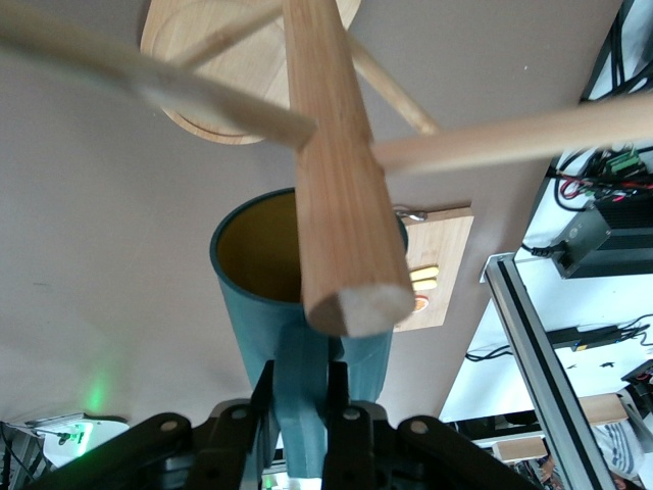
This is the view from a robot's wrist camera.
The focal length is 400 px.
the rack at (337, 174) compared to the surface at (47, 381), nearer:
rack at (337, 174)
farthest of the surface at (37, 274) and the surface at (73, 53):
surface at (37, 274)
the surface at (122, 199) camera range (cm):
44
the surface at (26, 240) depth estimate (cm):
47
